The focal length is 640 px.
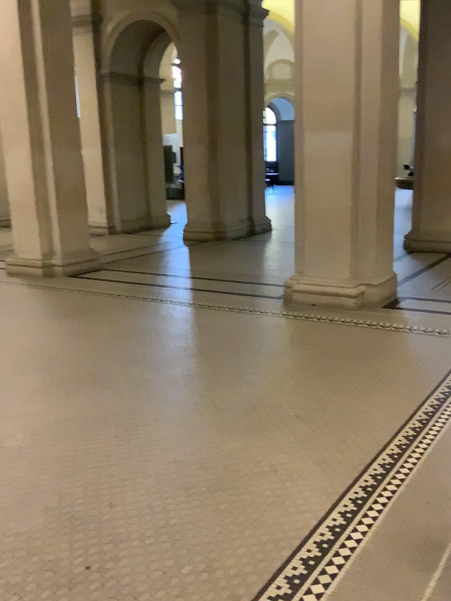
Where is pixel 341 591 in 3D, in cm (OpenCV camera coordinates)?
(41, 102, 227)

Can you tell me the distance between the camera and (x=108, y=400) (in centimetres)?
410

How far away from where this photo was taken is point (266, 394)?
13.5ft

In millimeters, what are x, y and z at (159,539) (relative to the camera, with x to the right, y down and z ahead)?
(-263, 962, 2597)

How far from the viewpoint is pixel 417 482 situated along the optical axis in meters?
2.99

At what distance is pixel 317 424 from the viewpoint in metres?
3.65

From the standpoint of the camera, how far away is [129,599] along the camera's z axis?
2245mm

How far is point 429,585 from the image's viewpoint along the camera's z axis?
89.5 inches

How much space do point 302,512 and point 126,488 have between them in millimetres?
827

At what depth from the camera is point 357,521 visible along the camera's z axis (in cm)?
268

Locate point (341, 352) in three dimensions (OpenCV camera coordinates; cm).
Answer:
(89, 39, 490)

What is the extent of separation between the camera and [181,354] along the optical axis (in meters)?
4.96

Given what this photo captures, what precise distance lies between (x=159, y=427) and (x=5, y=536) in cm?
118

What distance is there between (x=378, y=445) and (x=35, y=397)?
2190 millimetres

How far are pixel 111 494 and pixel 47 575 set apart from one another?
594 millimetres

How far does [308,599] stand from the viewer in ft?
7.29
